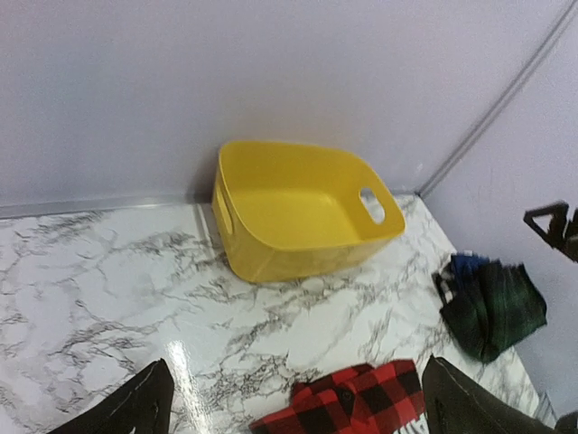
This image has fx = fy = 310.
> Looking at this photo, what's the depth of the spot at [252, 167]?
51.2 centimetres
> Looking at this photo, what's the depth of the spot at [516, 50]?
52.5 centimetres
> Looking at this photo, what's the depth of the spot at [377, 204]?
73.1 centimetres
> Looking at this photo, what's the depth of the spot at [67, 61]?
25.0 centimetres
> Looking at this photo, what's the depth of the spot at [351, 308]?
49.6 centimetres
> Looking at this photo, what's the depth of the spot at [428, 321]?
55.1 centimetres
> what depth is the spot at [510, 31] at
46.9 centimetres
